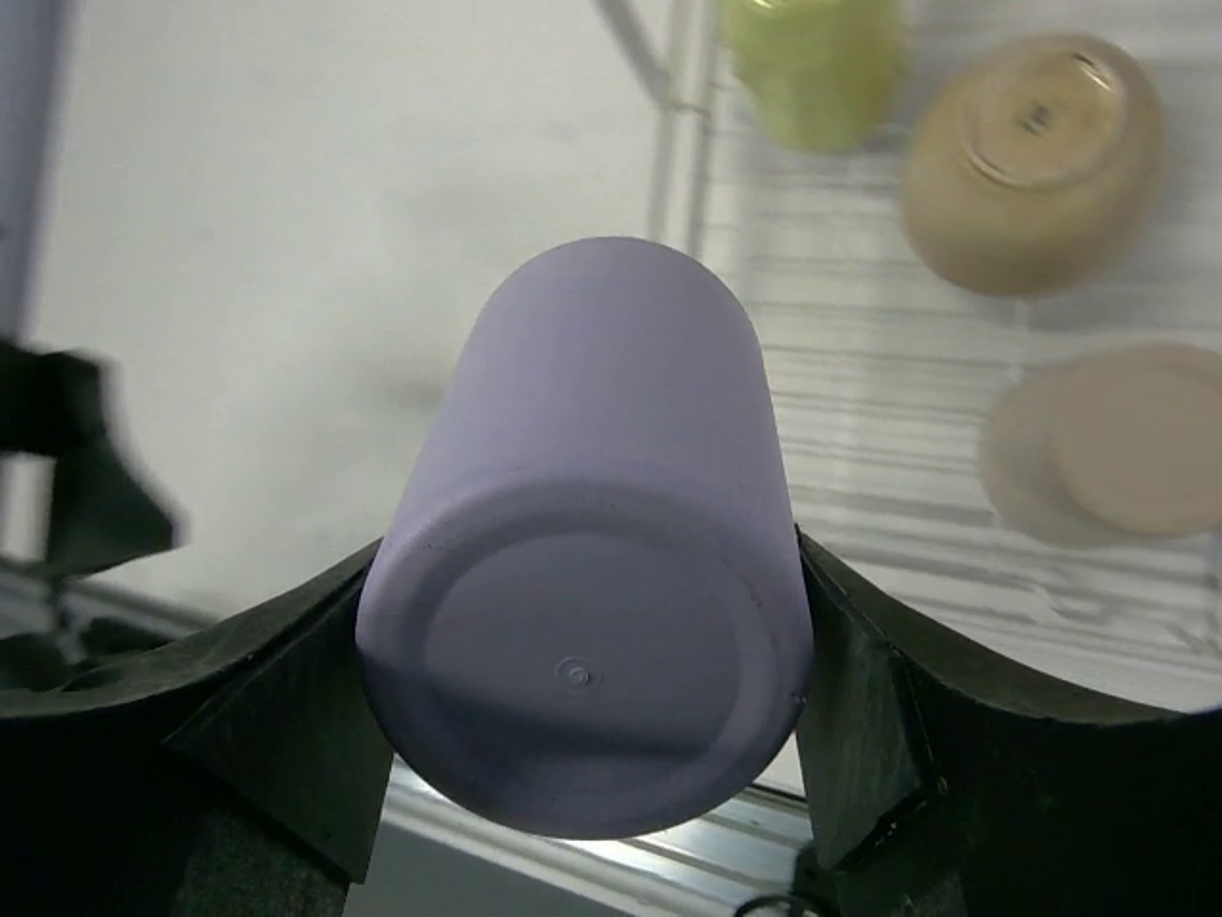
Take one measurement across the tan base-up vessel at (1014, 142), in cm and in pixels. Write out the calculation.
Physical size ≈ 9.8 cm
Edges: (960, 74), (1102, 252)
Size in the image = √((1102 − 960)² + (252 − 74)²) = 228 px
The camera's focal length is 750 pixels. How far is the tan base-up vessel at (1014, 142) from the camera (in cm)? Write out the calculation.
Distance = focal length × physical size / size in the image = 750 × 9.8 / 228 = 32.2 cm
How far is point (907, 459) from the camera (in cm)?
41.7
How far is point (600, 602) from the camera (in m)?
0.094
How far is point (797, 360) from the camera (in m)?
0.442
